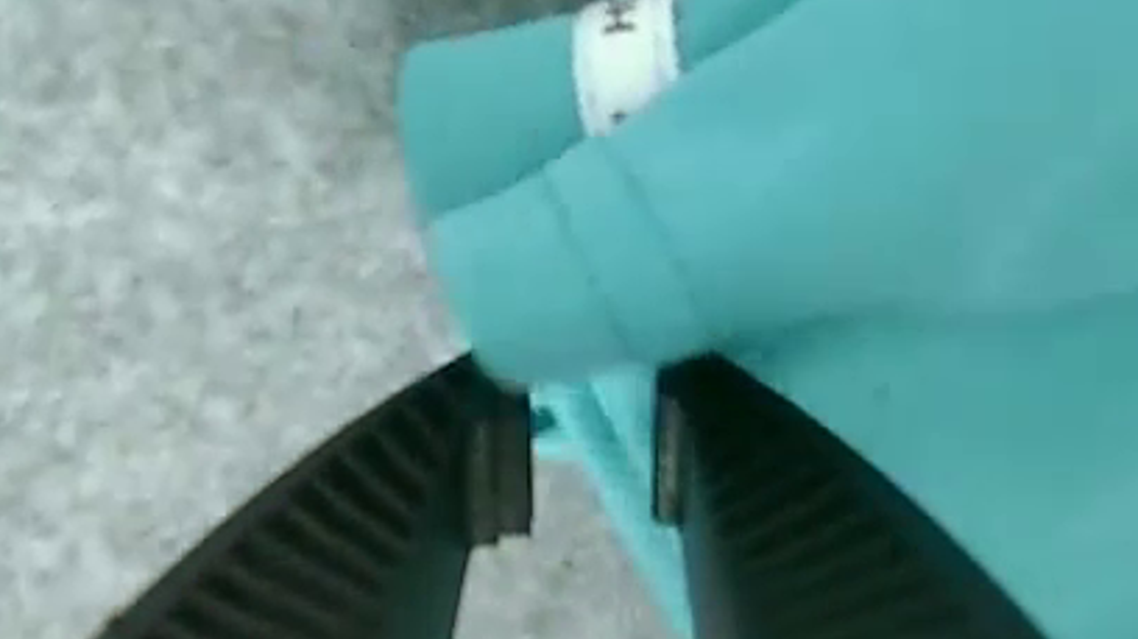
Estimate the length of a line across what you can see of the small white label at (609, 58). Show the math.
Actual size ~ 1.0 cm
Edges: (572, 60), (675, 57)
Apparent size = sqrt((675 - 572)**2 + (60 - 57)**2) = 103 px
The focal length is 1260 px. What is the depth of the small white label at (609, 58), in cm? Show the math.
Depth = focal length * actual size / apparent size = 1260 * 1.0 / 103 = 12.2 cm
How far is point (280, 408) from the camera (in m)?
0.15
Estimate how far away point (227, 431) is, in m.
0.15
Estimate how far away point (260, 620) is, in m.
0.09
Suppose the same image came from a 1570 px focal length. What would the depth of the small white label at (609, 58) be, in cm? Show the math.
Depth = focal length * actual size / apparent size = 1570 * 1.0 / 103 = 15.2 cm
